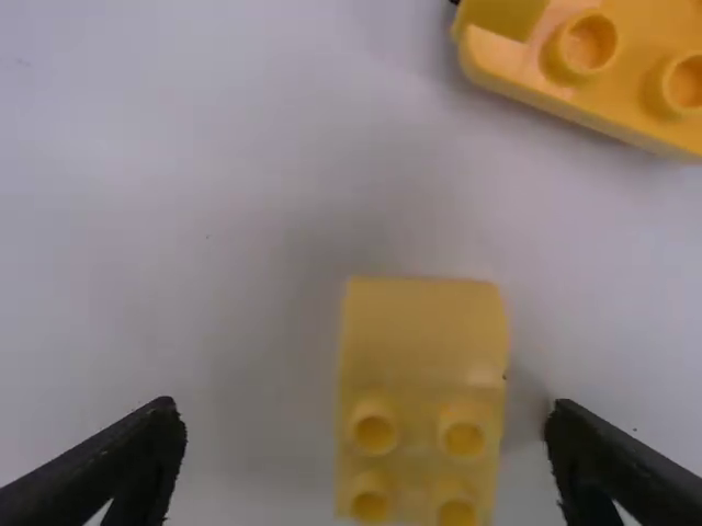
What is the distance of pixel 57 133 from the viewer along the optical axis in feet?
0.315

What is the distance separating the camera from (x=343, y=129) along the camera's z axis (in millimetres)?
91

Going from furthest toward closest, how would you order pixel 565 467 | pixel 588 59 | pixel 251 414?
pixel 251 414 > pixel 565 467 > pixel 588 59

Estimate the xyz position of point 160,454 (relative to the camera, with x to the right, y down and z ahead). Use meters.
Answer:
(-0.040, 0.038, 0.085)

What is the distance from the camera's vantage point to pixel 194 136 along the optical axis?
0.308ft

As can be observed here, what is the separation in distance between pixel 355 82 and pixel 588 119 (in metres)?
0.045

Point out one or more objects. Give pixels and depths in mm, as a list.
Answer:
- small yellow block [422, 341]: 78 mm

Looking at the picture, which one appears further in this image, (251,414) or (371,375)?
(251,414)

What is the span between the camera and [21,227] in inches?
4.00

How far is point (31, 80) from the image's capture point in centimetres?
9.4

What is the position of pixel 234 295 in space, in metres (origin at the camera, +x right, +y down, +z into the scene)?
(-0.030, 0.007, 0.101)

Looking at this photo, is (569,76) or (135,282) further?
(135,282)

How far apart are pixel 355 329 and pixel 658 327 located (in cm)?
6.9

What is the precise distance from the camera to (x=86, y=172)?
0.320 ft

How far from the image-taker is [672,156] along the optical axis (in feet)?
0.244

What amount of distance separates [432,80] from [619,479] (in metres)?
0.080

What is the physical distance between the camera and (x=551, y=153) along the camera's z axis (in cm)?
8.9

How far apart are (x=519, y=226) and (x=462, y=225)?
0.040 feet
